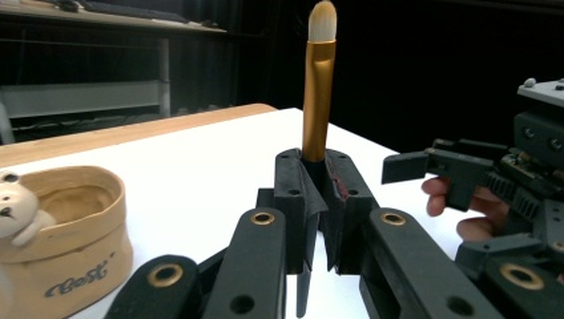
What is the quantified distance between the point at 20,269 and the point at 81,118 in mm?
2046

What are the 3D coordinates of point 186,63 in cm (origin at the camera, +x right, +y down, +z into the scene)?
(-71.3, -72.1, 214.5)

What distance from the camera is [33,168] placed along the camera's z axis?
31.8 cm

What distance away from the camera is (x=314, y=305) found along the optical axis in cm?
23.2

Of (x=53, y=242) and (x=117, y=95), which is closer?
(x=53, y=242)

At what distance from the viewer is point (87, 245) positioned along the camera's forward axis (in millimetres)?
175

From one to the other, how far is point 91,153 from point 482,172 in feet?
1.38

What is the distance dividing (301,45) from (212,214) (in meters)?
1.35

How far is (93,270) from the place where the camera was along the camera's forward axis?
0.18 metres

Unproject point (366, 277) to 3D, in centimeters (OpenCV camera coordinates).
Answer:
(2.2, 3.1, 7.7)

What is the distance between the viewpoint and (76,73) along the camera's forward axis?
142.5 cm

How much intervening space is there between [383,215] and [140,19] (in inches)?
54.91

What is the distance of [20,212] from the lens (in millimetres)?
143

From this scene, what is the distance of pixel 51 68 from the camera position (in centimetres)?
134.5

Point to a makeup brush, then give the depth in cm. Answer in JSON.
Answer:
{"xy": [318, 85], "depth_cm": 9.2}

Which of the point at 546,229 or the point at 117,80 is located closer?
the point at 546,229

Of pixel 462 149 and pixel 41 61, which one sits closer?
pixel 462 149

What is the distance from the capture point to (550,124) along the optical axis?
0.609 feet
